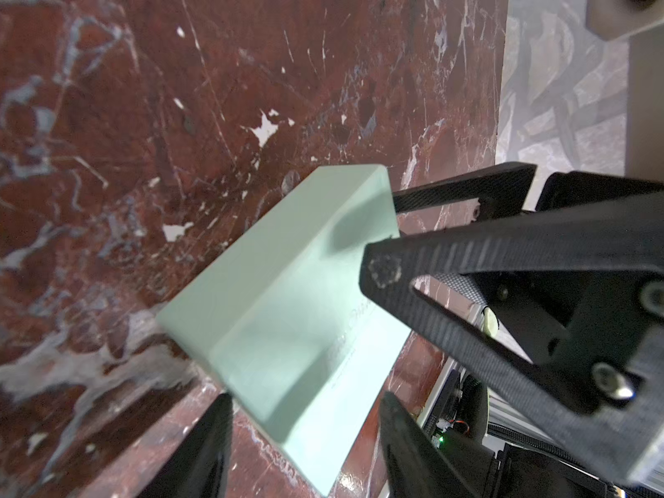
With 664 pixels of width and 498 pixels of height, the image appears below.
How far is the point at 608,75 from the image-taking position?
1.238 feet

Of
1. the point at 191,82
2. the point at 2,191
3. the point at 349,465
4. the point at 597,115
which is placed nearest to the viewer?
the point at 2,191

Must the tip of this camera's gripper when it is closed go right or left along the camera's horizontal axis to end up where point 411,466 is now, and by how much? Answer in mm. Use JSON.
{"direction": "right", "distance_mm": 28}

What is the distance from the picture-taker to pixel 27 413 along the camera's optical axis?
0.06 metres

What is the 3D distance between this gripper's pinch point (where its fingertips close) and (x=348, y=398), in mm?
23

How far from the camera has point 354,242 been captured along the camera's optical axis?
0.10 metres

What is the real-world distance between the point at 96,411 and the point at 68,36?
0.09 meters

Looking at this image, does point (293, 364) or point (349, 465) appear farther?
point (349, 465)

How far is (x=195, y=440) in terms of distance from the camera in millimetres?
68

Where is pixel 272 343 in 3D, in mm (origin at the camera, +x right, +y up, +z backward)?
(-18, -26, -80)

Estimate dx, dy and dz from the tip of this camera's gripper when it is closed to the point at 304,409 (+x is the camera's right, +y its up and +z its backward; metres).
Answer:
(0.000, 0.000, 0.002)

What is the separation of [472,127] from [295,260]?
0.31 metres

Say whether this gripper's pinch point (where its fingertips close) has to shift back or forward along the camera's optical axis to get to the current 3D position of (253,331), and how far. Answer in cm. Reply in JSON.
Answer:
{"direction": "back", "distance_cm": 2.0}

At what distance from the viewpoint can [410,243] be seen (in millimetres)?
80

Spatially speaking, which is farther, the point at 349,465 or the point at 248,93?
the point at 349,465

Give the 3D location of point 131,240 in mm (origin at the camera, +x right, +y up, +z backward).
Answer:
(-59, 2, -76)

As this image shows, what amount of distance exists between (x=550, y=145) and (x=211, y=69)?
1.644 feet

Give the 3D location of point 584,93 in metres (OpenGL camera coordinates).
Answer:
(0.324, 0.188, -0.394)

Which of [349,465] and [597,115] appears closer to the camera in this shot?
[349,465]

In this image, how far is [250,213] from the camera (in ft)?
0.35

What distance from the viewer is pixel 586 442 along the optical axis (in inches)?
3.05

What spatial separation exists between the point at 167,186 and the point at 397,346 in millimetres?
117

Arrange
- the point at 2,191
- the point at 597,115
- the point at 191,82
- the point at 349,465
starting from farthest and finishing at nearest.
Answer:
the point at 597,115
the point at 349,465
the point at 191,82
the point at 2,191

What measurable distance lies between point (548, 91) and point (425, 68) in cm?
31.4

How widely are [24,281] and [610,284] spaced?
0.14 meters

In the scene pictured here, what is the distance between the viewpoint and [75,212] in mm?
65

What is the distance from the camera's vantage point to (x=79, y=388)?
0.07 meters
